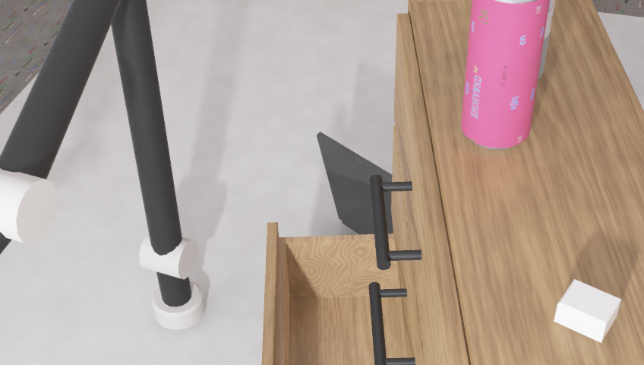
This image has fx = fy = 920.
range to the block @ (587,310) = 556 mm
distance from camera to the point at (55,225) = 1448 mm
measured depth of the point at (396,342) = 1069 mm
depth of the point at (312,350) = 1064 mm
distance camera to the point at (353,326) = 1089 mm
depth to the point at (161,290) = 1258 mm
